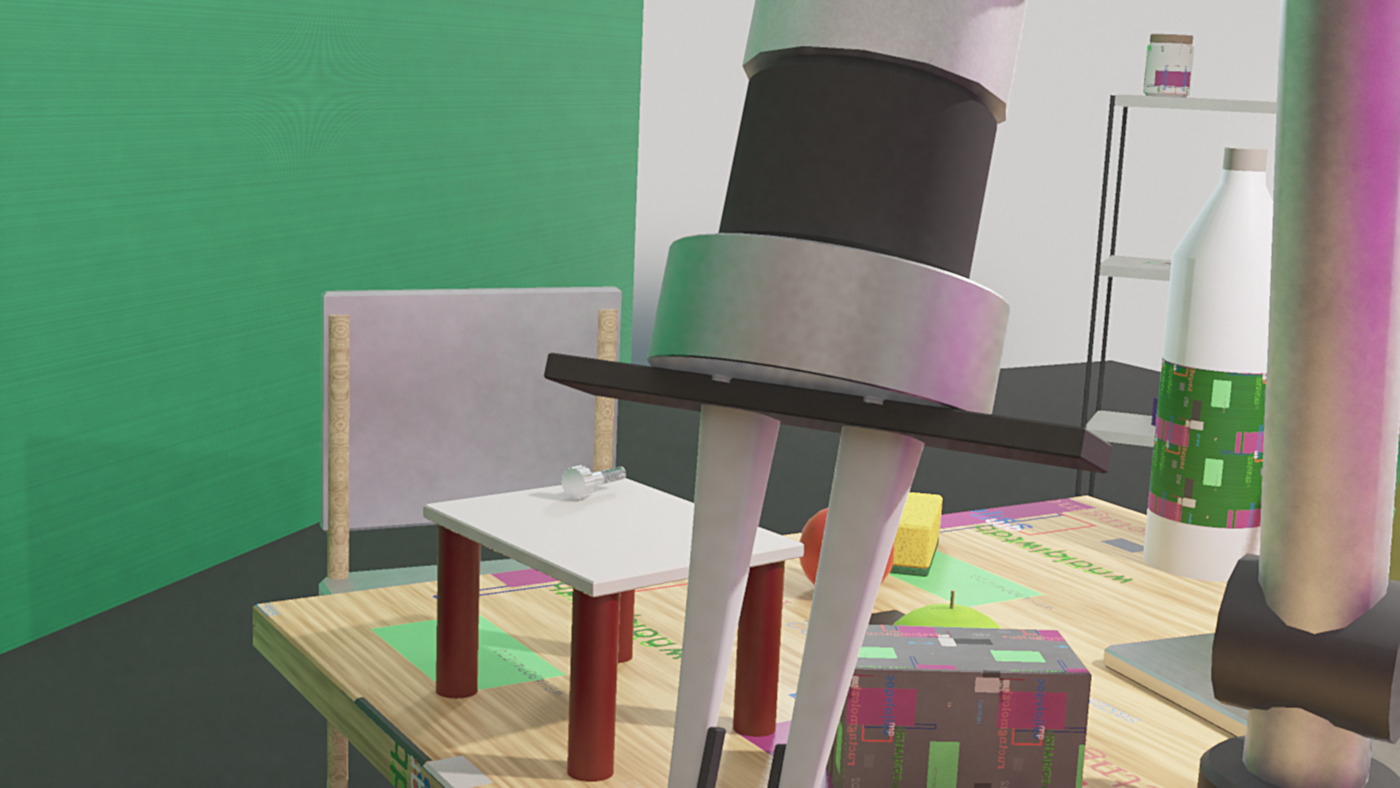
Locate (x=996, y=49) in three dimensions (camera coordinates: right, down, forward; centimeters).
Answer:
(6.0, -6.9, 34.4)

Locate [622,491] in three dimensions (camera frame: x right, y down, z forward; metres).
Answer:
(-0.045, 0.057, 1.002)

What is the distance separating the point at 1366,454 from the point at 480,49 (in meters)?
4.26

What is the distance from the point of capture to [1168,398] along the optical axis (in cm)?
125.4

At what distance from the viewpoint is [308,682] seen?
3.345ft

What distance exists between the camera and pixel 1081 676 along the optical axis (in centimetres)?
82.3

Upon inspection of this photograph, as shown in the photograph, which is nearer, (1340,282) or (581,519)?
(1340,282)

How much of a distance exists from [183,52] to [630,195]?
2453 millimetres

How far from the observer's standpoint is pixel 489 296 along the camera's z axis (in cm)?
234.5

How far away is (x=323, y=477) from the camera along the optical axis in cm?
230.0

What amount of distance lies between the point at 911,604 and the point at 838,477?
0.84 m

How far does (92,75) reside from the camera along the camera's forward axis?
3.34 meters

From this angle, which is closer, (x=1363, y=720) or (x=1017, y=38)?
(x=1017, y=38)

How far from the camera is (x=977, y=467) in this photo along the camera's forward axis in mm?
5174

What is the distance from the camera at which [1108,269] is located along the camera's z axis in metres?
2.88

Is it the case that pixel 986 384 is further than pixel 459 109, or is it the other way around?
pixel 459 109
